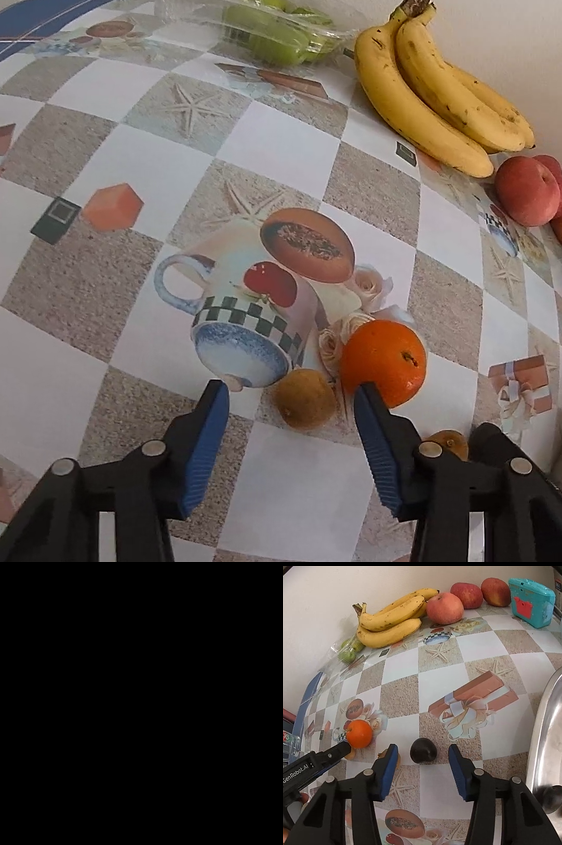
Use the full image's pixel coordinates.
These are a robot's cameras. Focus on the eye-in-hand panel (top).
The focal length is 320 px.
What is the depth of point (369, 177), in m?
0.195
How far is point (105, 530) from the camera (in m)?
0.091
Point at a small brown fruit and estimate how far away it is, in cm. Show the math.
Pixel: (305, 398)
Endpoints: (282, 417), (328, 382)
Size in pixels = √((328 - 282)² + (417 - 382)²) = 58 px
Actual size ≈ 2.3 cm
Depth = focal length · actual size / size in pixels = 320 · 2.3 / 58 = 12.7 cm
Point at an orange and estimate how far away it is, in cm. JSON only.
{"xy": [385, 361], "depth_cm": 12.3}
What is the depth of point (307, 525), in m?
0.119
